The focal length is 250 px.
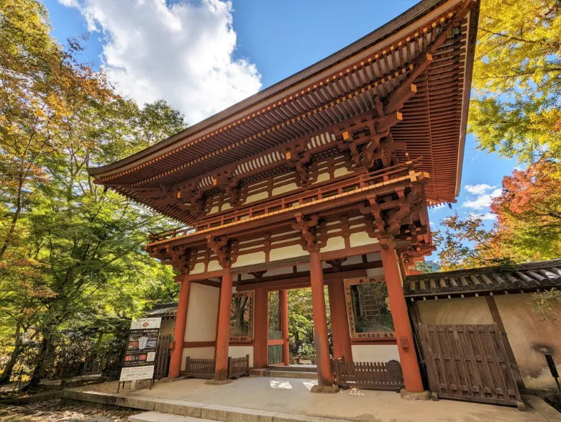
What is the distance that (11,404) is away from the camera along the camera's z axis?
8.03 metres

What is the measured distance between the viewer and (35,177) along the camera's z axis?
1011 centimetres

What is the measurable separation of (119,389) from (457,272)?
10789mm

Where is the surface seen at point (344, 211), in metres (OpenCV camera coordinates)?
(1.79, 0.02, 7.08)

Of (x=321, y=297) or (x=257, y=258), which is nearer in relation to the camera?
(x=321, y=297)

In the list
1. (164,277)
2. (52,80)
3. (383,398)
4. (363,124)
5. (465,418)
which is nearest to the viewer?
(465,418)

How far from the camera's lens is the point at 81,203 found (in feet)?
36.8

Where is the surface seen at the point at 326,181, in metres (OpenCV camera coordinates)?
(1.49, -0.94, 8.05)

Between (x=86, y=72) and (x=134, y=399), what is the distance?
572 inches

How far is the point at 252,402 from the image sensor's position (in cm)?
569

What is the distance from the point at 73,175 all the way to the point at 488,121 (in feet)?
70.2

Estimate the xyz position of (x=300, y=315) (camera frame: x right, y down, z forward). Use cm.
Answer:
(151, 775, 1855)

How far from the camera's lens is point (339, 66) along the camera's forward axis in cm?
592

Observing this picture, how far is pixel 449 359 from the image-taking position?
551 cm

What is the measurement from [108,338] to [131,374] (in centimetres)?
553

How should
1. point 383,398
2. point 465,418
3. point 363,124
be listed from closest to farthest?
point 465,418 < point 383,398 < point 363,124

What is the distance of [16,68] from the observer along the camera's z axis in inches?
371

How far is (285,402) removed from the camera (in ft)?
18.2

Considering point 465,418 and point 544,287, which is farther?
point 544,287

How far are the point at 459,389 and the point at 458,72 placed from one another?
6.85m

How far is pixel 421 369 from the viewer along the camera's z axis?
6.12 meters

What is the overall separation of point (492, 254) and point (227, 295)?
1387cm

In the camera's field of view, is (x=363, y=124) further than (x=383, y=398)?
Yes
